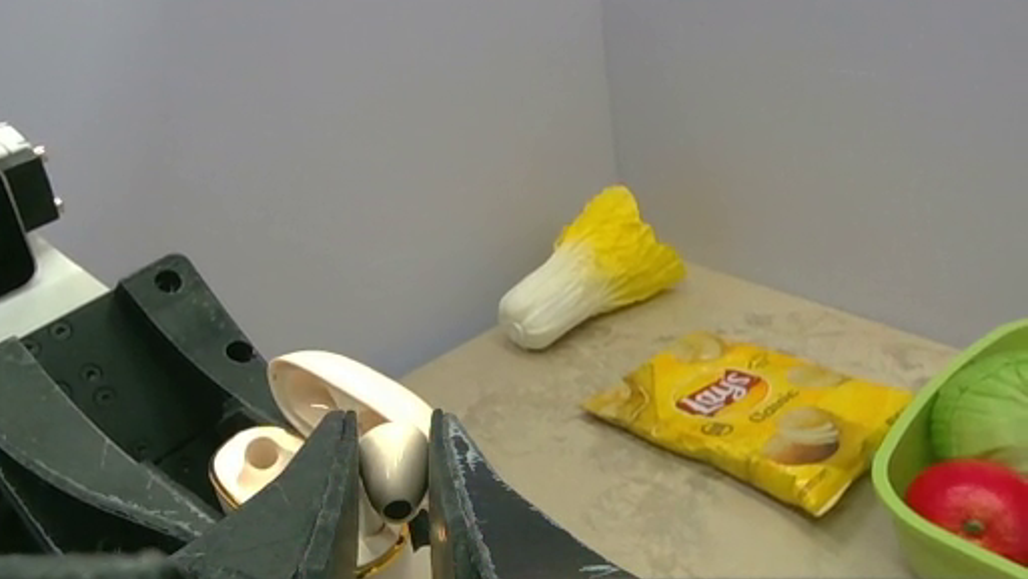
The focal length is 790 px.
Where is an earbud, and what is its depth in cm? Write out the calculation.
Location: (393, 447)
Edges: (393, 423), (393, 527)
Span in pixels = 527 − 423 = 104 px
Actual span ≈ 1.8 cm
Distance = focal length × actual span ÷ span in pixels = 790 × 1.8 ÷ 104 = 13.7 cm
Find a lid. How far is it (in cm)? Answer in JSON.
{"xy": [313, 381], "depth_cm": 17.0}
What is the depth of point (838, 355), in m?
0.729
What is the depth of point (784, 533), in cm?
57.0
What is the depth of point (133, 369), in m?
0.226
